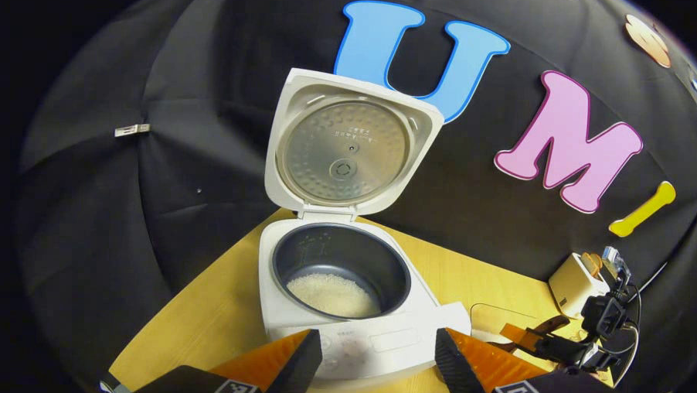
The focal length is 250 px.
Question: How far does the point at (467, 48) lie from the point of view of this shot (centimetres)? Tell me briefly.
Answer: Close to 36.0 centimetres.

Question: How much distance lies between the point at (456, 196) and the point at (260, 375), point to point (centimetres)? Tell me briefly.
Answer: approx 59.9 centimetres

Question: Please determine how far apart the point at (467, 48) and the point at (184, 181) are. In centimetres, please. Tell me briefly.
Answer: Roughly 79.8 centimetres.

